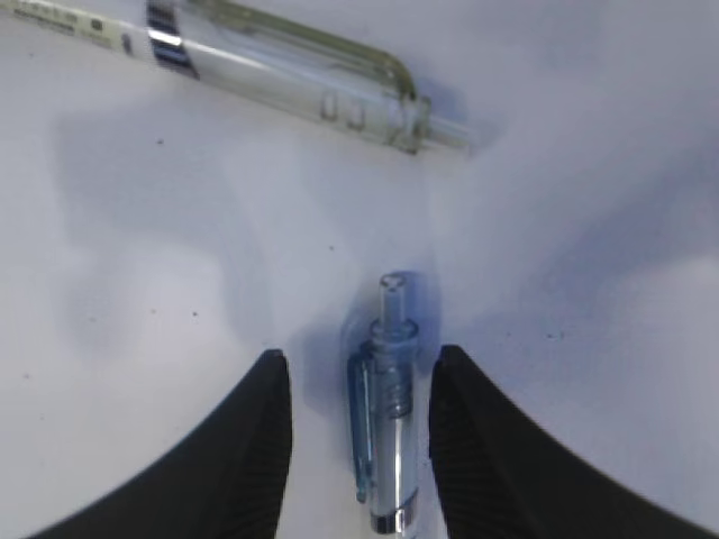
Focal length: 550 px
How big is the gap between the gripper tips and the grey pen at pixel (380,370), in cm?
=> 0.6 centimetres.
